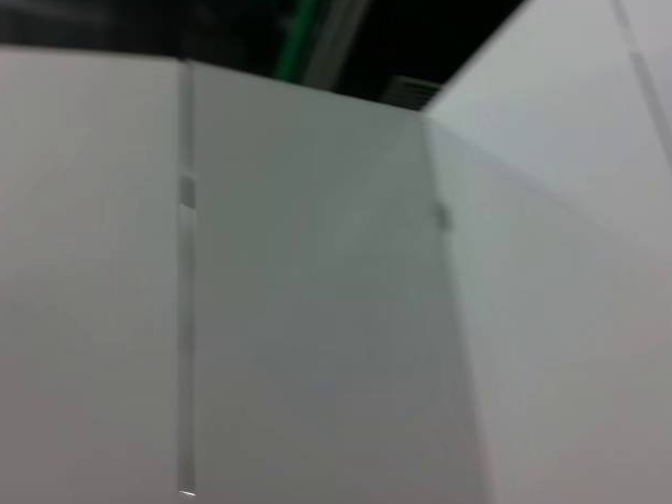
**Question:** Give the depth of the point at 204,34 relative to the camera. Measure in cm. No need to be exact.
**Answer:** 259 cm from the camera.

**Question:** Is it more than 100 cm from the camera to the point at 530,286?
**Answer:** no

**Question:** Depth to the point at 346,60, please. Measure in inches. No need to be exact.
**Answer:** Close to 102 in.

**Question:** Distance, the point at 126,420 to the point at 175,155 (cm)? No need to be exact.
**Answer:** Roughly 35 cm.

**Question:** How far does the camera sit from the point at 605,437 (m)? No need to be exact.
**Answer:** The depth is 0.71 m.

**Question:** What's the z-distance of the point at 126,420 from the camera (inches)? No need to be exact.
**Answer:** About 30 in.

